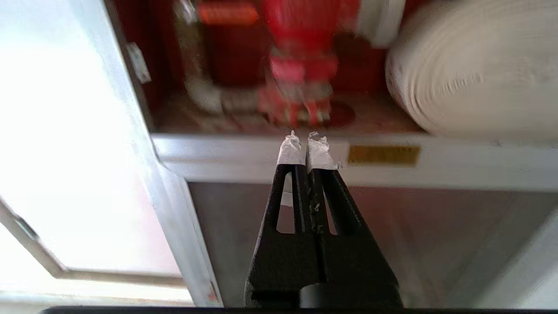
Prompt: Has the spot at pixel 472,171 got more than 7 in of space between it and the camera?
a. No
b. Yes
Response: b

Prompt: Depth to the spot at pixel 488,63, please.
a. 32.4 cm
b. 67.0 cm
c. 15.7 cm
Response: a

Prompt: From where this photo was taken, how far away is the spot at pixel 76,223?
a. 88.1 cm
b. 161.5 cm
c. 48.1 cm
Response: a

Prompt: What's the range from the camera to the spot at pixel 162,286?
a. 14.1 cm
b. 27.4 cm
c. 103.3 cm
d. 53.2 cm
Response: c

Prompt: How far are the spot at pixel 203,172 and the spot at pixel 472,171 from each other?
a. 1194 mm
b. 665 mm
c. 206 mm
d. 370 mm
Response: d

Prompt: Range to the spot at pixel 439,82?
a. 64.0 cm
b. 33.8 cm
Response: b

